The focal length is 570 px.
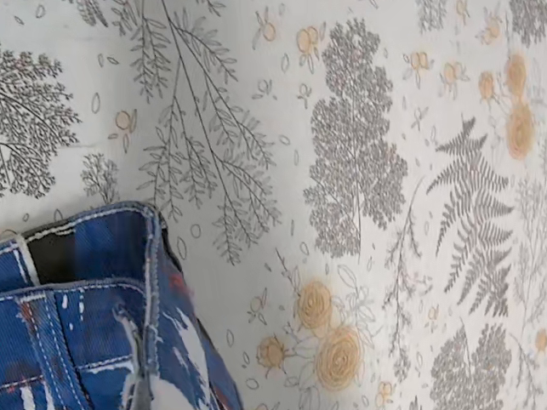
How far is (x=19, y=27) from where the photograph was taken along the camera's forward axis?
0.779 ft

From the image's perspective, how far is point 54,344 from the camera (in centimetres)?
24.2

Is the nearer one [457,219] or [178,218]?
[178,218]

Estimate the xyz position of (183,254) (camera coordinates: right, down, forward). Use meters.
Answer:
(-0.046, 0.025, 0.287)

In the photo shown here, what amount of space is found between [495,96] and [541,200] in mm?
107

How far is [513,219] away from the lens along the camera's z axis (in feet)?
1.581

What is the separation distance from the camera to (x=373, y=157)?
37.6cm

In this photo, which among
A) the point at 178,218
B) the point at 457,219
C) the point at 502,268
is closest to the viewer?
the point at 178,218

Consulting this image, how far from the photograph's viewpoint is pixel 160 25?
0.278m

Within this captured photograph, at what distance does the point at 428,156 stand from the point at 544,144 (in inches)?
5.98

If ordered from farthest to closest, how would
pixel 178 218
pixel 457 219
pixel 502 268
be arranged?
pixel 502 268 > pixel 457 219 > pixel 178 218

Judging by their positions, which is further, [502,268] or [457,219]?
[502,268]

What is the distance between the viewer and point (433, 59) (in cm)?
41.1

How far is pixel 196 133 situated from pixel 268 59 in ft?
0.196

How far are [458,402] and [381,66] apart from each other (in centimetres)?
24.6

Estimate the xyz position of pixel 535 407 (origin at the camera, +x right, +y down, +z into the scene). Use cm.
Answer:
(23.2, 17.1, 51.7)

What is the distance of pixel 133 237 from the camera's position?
10.50 inches

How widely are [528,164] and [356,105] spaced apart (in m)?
0.206

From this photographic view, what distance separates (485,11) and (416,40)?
8.2 centimetres

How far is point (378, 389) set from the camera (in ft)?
1.265

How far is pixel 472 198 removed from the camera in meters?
0.447

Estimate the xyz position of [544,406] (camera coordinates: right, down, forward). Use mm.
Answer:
(244, 174, 528)
